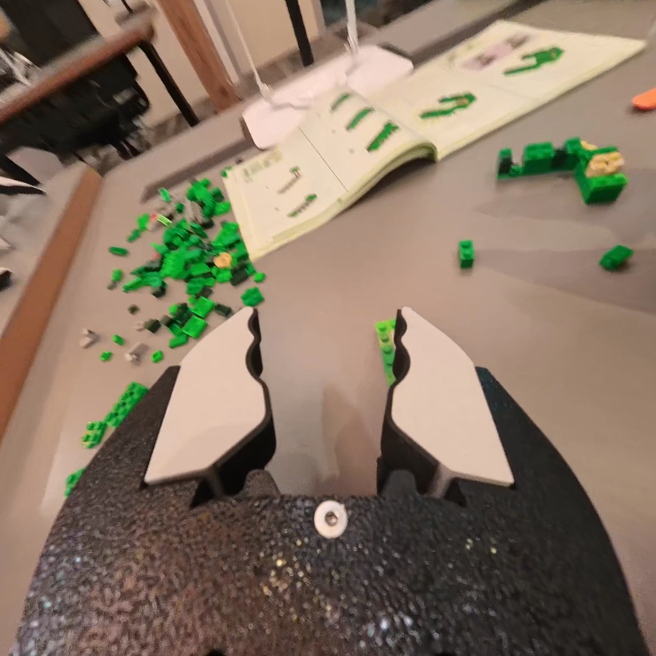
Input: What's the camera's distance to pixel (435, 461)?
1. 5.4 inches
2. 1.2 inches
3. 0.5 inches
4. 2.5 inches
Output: 4
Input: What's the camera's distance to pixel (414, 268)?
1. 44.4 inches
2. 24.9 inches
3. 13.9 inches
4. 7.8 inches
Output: 4
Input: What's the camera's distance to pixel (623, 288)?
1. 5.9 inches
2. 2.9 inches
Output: 1
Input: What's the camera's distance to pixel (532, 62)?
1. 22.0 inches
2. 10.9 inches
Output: 2
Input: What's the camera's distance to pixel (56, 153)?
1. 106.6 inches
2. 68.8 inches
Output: 2
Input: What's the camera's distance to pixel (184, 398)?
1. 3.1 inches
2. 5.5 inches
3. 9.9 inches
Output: 1
